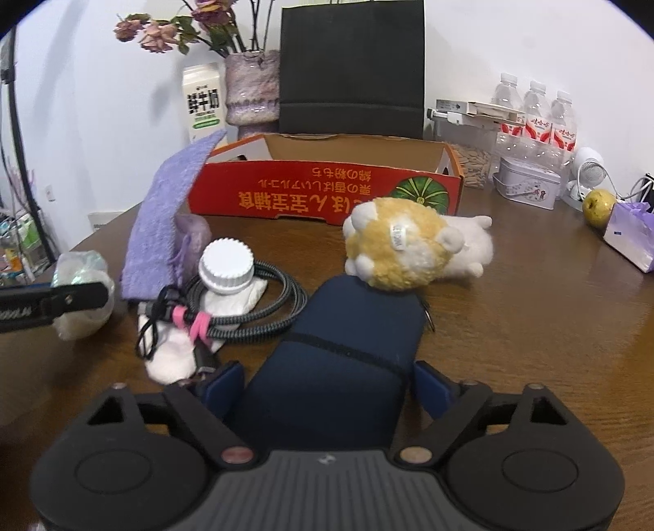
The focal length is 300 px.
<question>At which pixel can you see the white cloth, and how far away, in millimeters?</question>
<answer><172, 355>, 160mm</answer>
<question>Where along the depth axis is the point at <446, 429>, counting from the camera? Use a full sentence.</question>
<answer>The range from the camera to the point at <446, 429> is 64mm.</answer>
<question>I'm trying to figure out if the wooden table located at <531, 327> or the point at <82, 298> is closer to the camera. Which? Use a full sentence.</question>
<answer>Comparing how far the wooden table located at <531, 327> and the point at <82, 298> are from the camera, the nearer is the point at <82, 298>.</answer>
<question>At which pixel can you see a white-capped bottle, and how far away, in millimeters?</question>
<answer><227, 268>, 200mm</answer>
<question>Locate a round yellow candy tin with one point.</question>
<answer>I'd need a view that shows the round yellow candy tin, and this one doesn't.</answer>
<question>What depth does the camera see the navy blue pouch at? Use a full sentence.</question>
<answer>In this image, the depth of the navy blue pouch is roughly 144mm.</answer>
